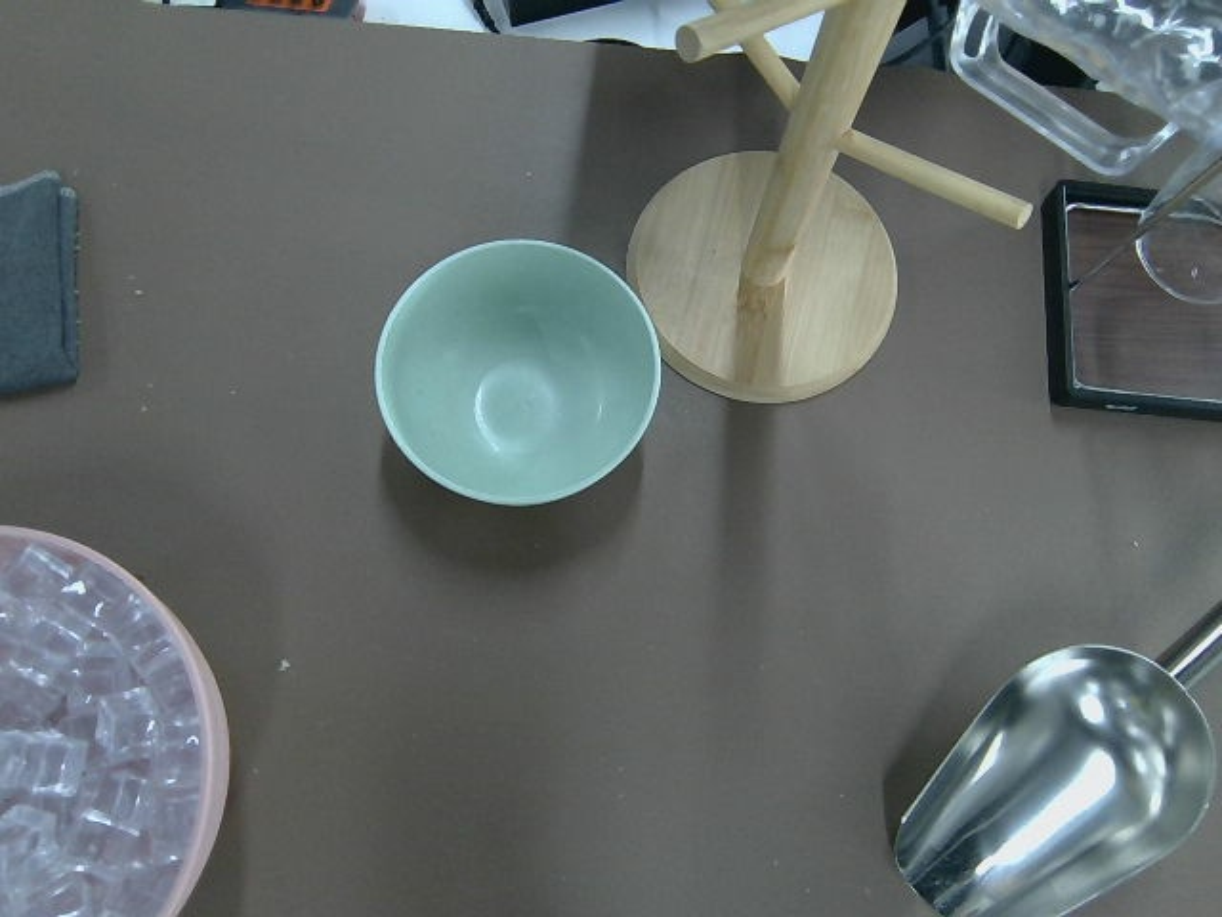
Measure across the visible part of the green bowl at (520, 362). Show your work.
True size ≈ 13.3 cm
Edge pixels: (375, 373), (659, 373)
Size in the image = 659 − 375 = 284 px
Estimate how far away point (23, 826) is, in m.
0.361
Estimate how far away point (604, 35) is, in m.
0.661
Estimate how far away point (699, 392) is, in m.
0.476
